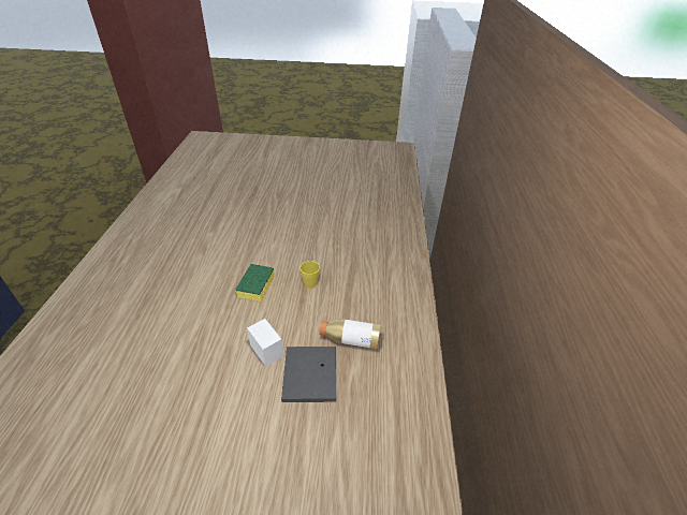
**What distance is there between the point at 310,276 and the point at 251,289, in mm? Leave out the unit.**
136

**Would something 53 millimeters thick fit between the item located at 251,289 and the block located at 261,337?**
yes

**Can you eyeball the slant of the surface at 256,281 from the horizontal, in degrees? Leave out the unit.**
0

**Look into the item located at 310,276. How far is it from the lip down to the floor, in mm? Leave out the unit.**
47

